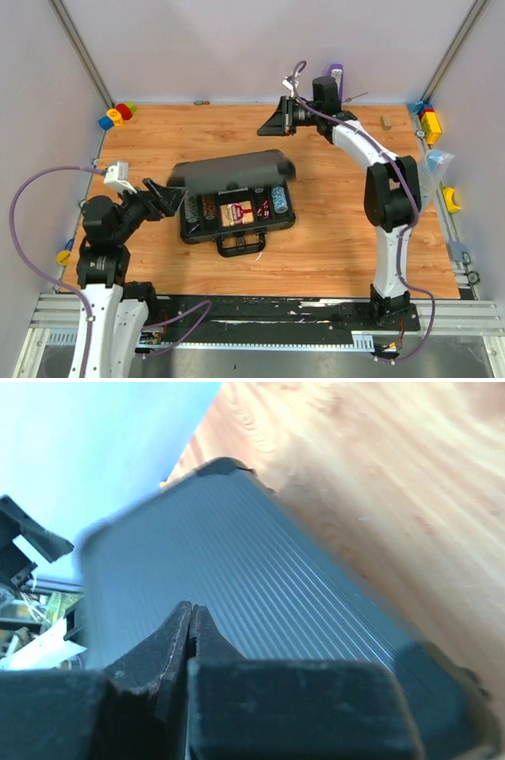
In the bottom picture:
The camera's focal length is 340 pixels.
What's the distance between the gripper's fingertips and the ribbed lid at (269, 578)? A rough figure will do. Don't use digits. fourteen centimetres
